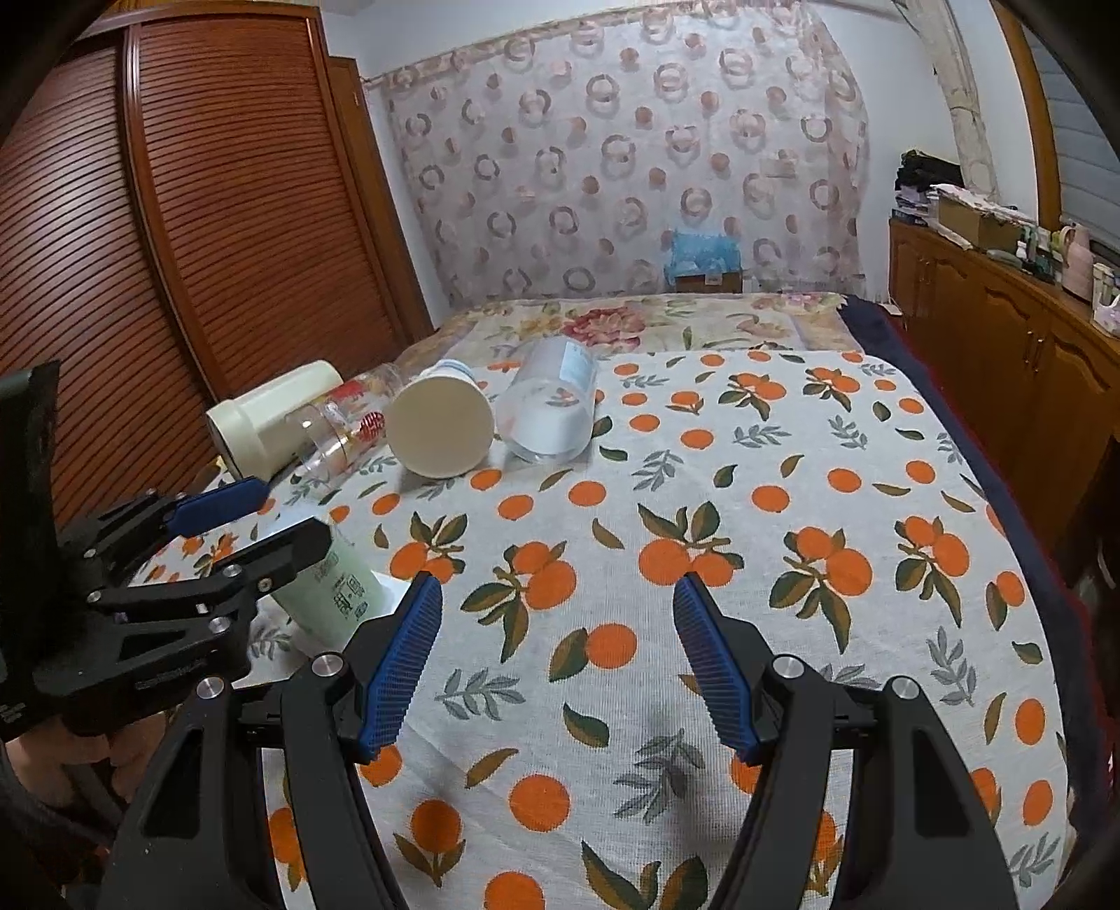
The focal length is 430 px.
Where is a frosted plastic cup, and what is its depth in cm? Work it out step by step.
Location: (546, 412)
Opposite edges: (500, 396), (594, 402)
Size in pixels = sqrt((594 - 500)**2 + (402 - 396)**2) = 94 px
Actual size ~ 5.6 cm
Distance = focal length * actual size / size in pixels = 430 * 5.6 / 94 = 25.6 cm
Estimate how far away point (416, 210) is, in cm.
196.3
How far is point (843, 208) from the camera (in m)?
1.384
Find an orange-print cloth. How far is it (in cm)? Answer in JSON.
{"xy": [558, 766], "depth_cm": 12.9}
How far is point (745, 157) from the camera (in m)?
1.431
